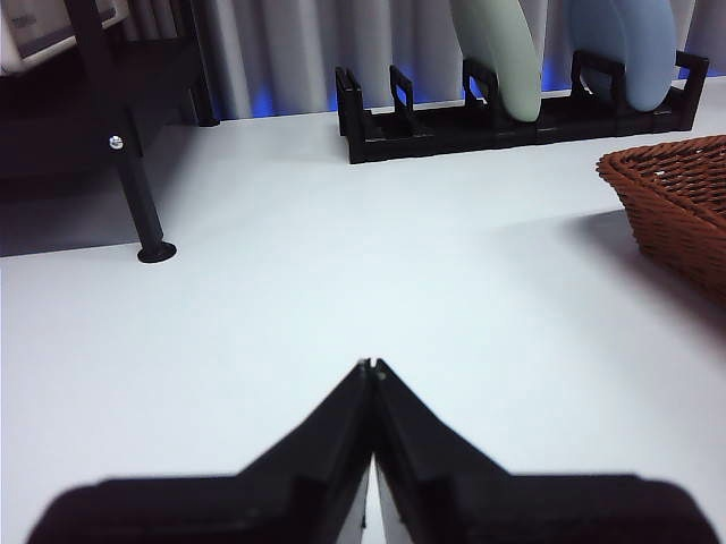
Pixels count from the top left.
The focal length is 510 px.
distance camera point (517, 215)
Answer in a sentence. The camera is 44.4 cm from point (517, 215).
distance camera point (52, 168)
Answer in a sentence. The camera is 33.9 cm from point (52, 168).
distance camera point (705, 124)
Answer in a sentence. The camera is 62.5 cm from point (705, 124).
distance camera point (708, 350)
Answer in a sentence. The camera is 29.0 cm from point (708, 350).
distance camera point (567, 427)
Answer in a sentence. The camera is 24.8 cm from point (567, 427).
